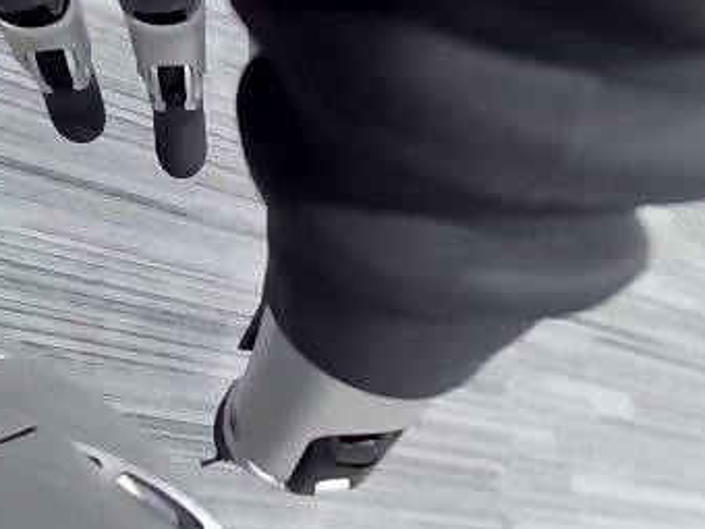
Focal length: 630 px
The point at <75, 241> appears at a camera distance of 56.8 centimeters.
